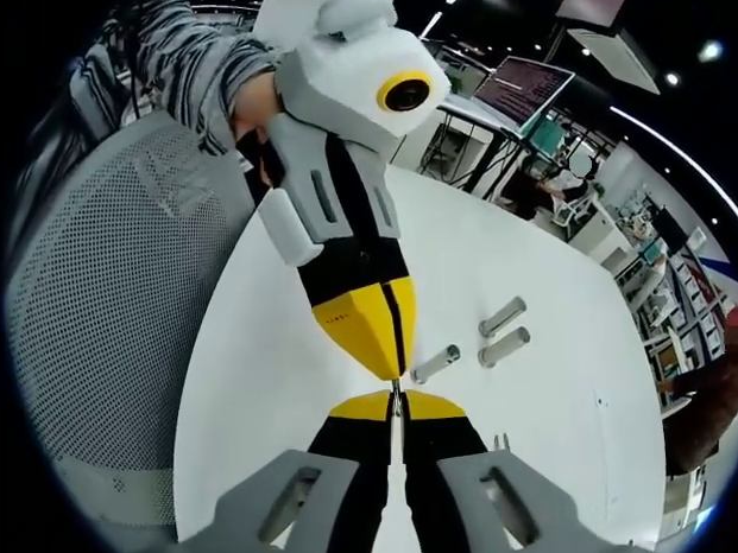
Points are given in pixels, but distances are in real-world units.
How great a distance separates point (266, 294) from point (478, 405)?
24.3 cm

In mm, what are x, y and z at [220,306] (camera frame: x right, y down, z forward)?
(-141, 28, 208)

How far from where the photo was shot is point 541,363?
278mm

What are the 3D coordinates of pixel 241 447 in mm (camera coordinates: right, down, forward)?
(-100, 131, 141)

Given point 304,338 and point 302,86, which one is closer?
point 302,86

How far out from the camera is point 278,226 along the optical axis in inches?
3.60

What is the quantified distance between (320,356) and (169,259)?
17.2 cm

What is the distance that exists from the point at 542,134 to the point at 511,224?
4.467 ft

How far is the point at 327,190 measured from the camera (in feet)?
0.34

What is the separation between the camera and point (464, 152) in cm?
188.6

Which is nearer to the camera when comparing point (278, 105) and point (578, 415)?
point (278, 105)

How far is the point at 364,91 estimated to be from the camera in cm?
8.8

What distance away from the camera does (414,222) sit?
1.232 ft

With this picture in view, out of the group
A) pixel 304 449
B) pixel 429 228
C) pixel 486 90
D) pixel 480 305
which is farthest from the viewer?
pixel 486 90

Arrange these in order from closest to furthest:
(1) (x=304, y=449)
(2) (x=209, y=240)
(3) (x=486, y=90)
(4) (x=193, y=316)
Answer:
(1) (x=304, y=449), (4) (x=193, y=316), (2) (x=209, y=240), (3) (x=486, y=90)

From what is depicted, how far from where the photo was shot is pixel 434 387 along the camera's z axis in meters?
0.22

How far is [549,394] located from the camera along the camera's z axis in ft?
0.81

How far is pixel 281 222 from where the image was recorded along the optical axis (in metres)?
0.09

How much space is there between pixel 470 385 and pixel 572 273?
50.4 centimetres

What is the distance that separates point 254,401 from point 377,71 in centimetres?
22.7

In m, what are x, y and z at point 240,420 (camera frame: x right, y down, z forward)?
(-0.103, 0.112, 0.155)

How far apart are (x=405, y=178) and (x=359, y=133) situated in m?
0.37

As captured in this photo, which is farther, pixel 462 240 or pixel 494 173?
pixel 494 173
